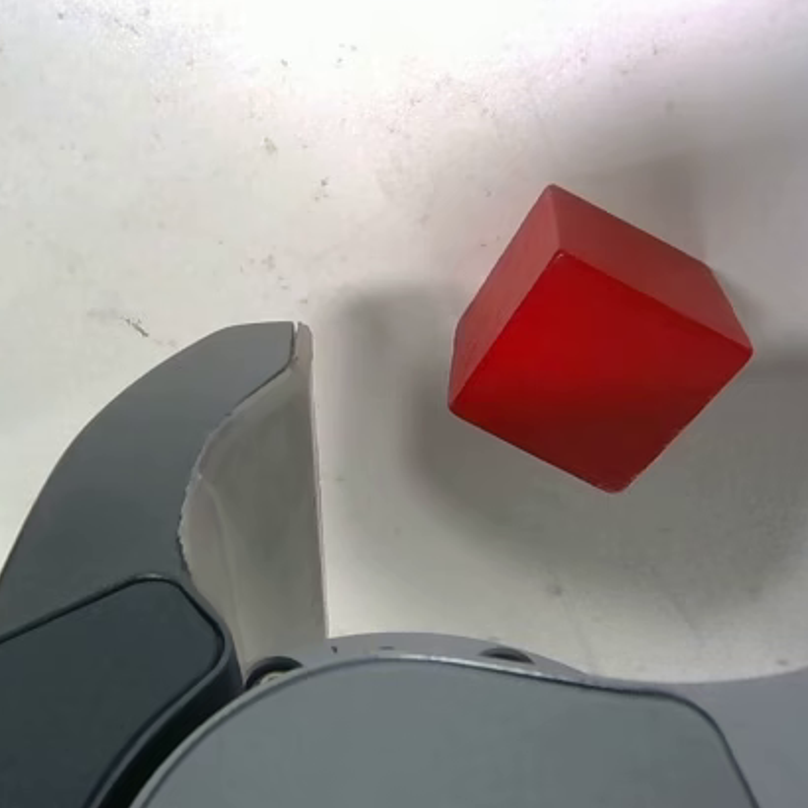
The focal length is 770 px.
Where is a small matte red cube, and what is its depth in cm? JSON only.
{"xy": [598, 339], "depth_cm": 14.0}
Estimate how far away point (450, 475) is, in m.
0.21
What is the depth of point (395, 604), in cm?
24.6
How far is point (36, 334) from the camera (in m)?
0.22
